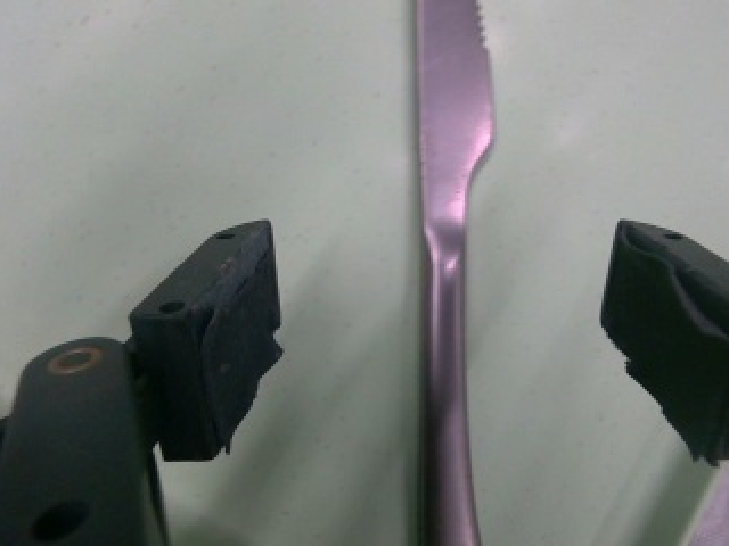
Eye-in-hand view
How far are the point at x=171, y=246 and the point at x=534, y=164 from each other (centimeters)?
9.8 cm
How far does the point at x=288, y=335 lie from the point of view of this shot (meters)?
0.123 m
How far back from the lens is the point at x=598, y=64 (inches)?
5.7 in
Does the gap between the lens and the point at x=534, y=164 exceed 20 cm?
no
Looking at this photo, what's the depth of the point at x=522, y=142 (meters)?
0.138 m
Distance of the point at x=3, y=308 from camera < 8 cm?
no
